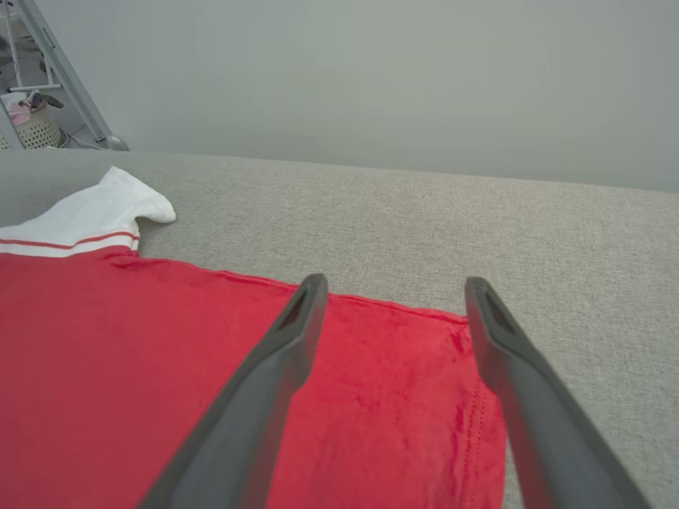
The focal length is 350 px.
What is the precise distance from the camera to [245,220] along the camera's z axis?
314mm

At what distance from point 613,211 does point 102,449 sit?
405mm

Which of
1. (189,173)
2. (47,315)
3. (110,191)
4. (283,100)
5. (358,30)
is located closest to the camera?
(47,315)

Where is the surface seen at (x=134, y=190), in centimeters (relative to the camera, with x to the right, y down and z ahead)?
(-18.8, -5.9, 34.2)

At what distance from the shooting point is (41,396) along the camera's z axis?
21.9 cm

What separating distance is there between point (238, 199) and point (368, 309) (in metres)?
0.188

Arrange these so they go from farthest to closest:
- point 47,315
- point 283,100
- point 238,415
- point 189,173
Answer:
point 283,100 → point 189,173 → point 47,315 → point 238,415

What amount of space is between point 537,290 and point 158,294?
264 mm

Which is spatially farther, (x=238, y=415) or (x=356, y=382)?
(x=356, y=382)

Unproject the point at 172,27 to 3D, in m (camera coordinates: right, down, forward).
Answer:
(-0.258, -0.354, 0.559)

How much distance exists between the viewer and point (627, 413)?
162 mm

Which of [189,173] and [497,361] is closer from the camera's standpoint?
[497,361]

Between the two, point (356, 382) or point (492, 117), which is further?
point (492, 117)

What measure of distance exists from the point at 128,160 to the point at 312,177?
23.9 cm

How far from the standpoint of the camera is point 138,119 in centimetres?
74.2

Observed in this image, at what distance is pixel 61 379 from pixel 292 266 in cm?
15.4

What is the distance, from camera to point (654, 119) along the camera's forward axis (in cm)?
39.3

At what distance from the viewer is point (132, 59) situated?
25.01 inches

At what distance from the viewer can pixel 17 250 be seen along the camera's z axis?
1.051ft

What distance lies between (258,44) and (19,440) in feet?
1.733

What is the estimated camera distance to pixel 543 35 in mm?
381

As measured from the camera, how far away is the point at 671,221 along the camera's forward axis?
0.866 feet

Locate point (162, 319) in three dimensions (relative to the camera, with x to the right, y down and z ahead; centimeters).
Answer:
(-11.7, 4.3, 24.4)
